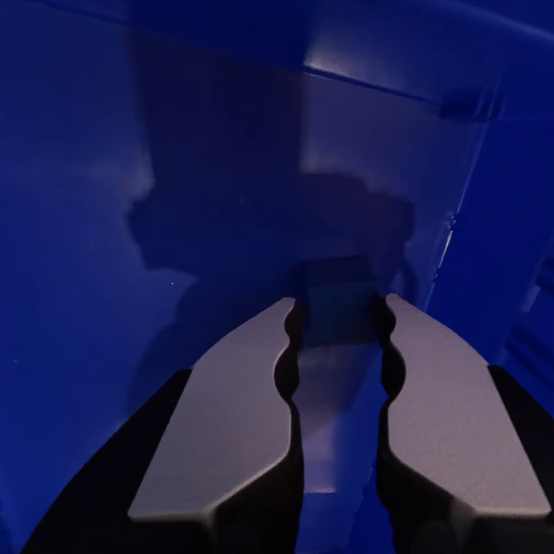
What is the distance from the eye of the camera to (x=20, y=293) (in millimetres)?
153

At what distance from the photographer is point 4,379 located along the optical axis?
0.546 feet

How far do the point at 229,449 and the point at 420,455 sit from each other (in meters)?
0.037

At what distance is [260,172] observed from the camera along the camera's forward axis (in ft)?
0.454

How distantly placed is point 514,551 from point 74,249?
0.151m

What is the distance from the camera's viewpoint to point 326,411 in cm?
18.3

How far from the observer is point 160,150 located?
0.136m

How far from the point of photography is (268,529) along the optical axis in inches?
2.80

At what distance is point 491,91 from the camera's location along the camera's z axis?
0.329 ft

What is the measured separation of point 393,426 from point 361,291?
61 millimetres

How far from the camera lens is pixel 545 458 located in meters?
0.060

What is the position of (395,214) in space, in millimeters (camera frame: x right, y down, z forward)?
(47, -24, 145)

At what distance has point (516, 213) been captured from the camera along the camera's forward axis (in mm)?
115

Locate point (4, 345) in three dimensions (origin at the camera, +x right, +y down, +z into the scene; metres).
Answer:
(-0.098, 0.027, 0.160)

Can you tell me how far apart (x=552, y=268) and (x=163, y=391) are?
0.110 metres

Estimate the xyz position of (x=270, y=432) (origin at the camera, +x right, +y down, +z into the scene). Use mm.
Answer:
(-1, 32, 76)
